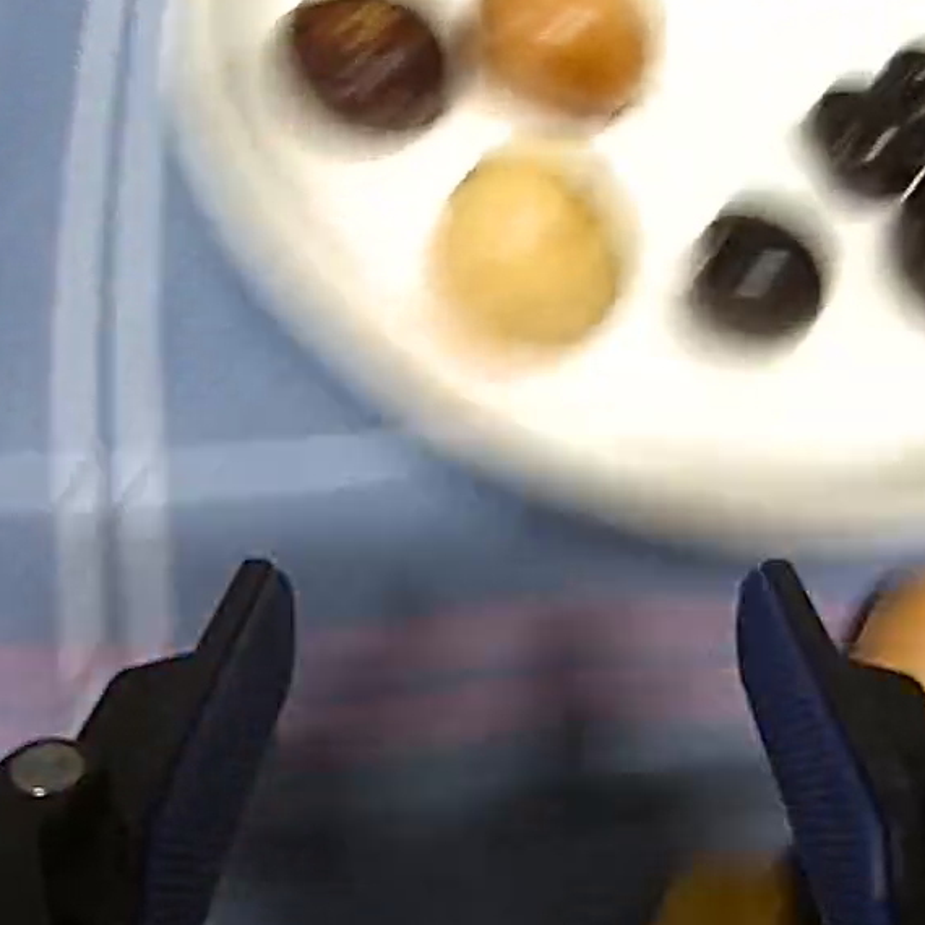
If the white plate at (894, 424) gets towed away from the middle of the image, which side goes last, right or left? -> left
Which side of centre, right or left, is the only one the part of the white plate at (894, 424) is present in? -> right
